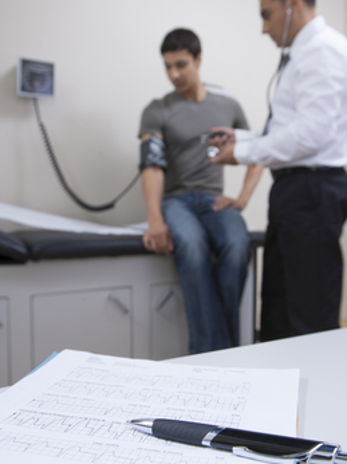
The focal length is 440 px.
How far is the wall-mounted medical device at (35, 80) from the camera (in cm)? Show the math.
Edge pixels: (35, 60), (35, 97)
True size ≈ 15.1 cm
Size in the image = 97 − 60 = 37 px
Depth = focal length × true size / size in the image = 440 × 15.1 / 37 = 179.6 cm
